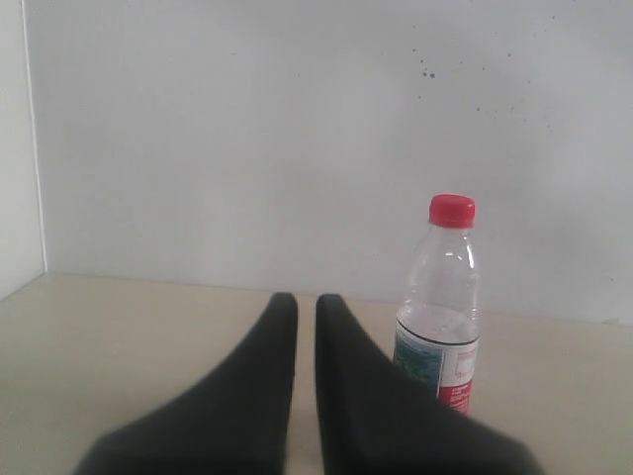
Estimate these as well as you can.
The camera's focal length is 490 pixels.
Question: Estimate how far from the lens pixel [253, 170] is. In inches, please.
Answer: 26.6 in

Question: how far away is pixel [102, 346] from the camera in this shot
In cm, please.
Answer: 57.3 cm

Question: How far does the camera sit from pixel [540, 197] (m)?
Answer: 0.664 m

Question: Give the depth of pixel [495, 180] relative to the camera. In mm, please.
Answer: 661 mm

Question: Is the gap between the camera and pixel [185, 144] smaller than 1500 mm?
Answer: Yes

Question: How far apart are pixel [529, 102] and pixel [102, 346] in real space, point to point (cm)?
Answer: 60.6 cm

